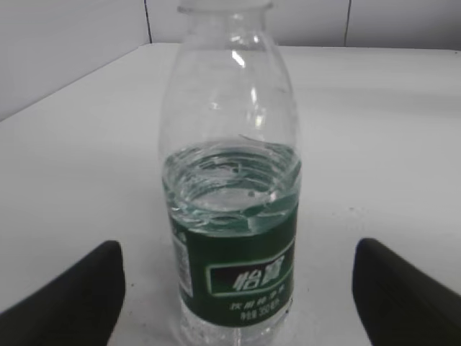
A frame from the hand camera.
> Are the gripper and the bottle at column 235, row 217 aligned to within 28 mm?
yes
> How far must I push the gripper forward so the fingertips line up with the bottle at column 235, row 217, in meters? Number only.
0.012
